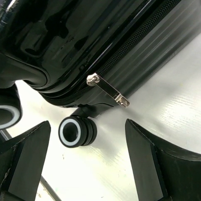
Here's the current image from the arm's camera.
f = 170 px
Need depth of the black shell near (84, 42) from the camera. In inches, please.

6 inches

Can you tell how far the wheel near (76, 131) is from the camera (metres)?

0.28 metres

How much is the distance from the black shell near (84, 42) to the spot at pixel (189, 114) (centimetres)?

17 centimetres

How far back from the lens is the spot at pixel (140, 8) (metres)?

0.16 metres

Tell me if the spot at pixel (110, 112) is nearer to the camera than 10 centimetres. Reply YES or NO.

NO

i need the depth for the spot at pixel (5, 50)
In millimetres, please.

126 millimetres

